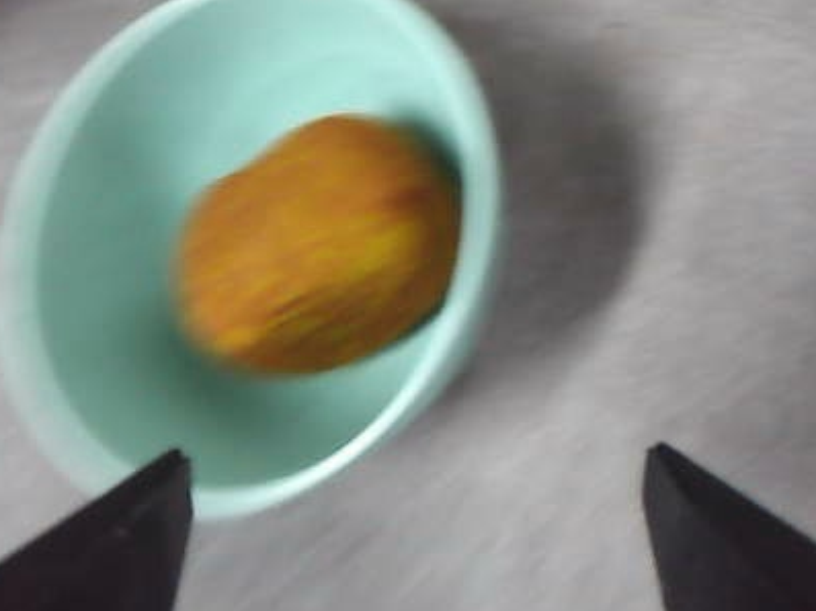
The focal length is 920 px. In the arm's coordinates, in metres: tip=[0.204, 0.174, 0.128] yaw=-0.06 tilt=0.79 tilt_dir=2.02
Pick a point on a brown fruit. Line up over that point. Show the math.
Brown fruit: pixel (318, 253)
Spot straight below the gripper: (612, 504)
Error right in the picture ≈ -0.051 m
Error up in the picture ≈ 0.052 m
Picture right, in the arm's axes = (cos(yaw), sin(yaw)) = (cos(-0.06), sin(-0.06)) = (0.998, -0.060)
Picture up, in the arm's axes = (-sin(yaw), cos(yaw)) = (0.060, 0.998)
Move = error right × picture right + error up × picture up = -0.051 × (0.998, -0.060) + 0.052 × (0.060, 0.998) = (-0.048, 0.055) m
New position = tip + move = (0.204, 0.174) + (-0.048, 0.055) = (0.156, 0.229) m
Length of the move = √((-0.048)² + 0.055²) = 0.073 m
Lined up before moving (within 0.02 m)? 0.073 ≥ 0.02, so no
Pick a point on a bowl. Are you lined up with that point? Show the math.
Bowl: pixel (255, 54)
Spot straight below the gripper: (612, 504)
Error right in the picture ≈ -0.077 m
Error up in the picture ≈ 0.112 m
Picture right, in the arm's axes = (cos(yaw), sin(yaw)) = (cos(-0.06), sin(-0.06)) = (0.998, -0.060)
Picture up, in the arm's axes = (-sin(yaw), cos(yaw)) = (0.060, 0.998)
Move = error right × picture right + error up × picture up = -0.077 × (0.998, -0.060) + 0.112 × (0.060, 0.998) = (-0.070, 0.116) m
New position = tip + move = (0.204, 0.174) + (-0.070, 0.116) = (0.134, 0.290) m
Length of the move = √((-0.070)² + 0.116²) = 0.135 m
Lined up (within 0.02 m)? 0.135 ≥ 0.02, so no
